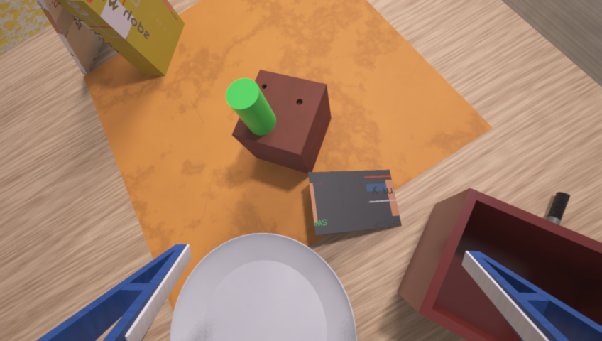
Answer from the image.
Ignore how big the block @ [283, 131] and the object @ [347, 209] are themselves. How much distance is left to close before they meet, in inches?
0.3
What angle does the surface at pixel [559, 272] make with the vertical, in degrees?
89
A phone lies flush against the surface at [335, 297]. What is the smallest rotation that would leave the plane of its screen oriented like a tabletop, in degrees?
27
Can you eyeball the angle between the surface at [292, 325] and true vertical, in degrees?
90
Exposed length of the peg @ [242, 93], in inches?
2.0
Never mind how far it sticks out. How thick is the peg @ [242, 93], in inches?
1.0
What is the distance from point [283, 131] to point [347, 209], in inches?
3.9
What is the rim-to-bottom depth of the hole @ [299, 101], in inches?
0.2
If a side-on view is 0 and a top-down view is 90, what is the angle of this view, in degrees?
72
